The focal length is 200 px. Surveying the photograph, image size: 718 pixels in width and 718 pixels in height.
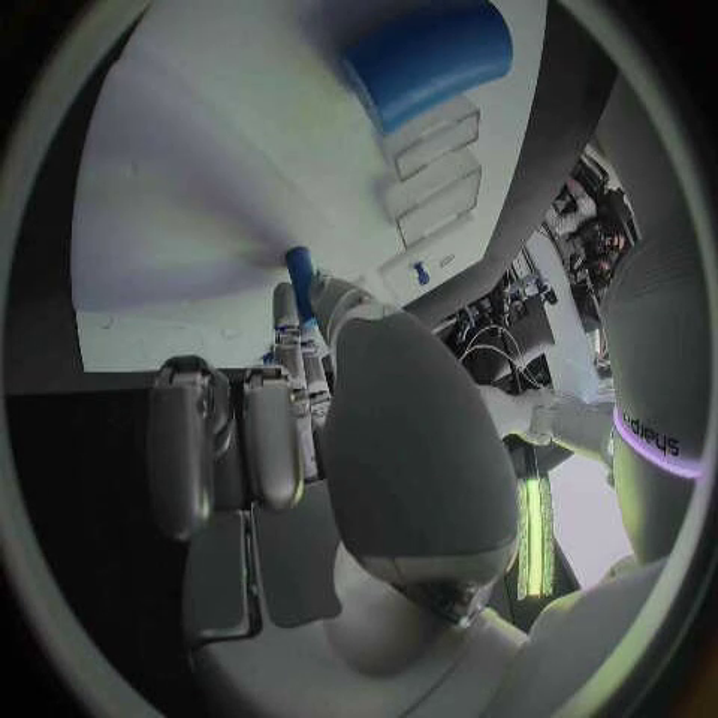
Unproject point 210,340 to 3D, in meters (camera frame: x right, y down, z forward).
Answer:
(-0.150, -0.014, 0.178)

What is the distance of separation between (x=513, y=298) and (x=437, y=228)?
154.4 centimetres

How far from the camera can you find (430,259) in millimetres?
219

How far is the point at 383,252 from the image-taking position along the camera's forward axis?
18.0cm

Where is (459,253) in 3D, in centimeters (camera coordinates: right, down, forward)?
(14.5, -11.5, 24.2)

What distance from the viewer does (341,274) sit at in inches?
7.32

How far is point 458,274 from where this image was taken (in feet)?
1.074

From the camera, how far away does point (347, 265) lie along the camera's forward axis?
17.7cm

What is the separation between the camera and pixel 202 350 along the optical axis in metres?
0.186

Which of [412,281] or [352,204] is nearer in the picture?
[352,204]

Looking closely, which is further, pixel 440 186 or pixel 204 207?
pixel 440 186

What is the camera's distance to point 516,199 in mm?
169

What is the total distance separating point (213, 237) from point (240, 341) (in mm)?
136

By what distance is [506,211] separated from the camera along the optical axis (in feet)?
0.614

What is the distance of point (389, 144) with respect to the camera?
8.7 centimetres

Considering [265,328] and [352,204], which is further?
[265,328]

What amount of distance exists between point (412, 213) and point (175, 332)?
8.20 inches

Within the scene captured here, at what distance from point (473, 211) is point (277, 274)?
0.645 feet

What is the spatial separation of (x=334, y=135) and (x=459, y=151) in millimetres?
74

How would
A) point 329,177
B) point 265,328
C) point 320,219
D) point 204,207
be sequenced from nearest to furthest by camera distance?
point 204,207 < point 329,177 < point 320,219 < point 265,328

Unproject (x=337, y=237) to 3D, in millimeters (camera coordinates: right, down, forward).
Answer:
(-13, -72, 141)

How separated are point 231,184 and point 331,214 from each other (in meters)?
0.065

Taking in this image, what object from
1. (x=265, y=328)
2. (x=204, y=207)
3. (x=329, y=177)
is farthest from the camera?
(x=265, y=328)
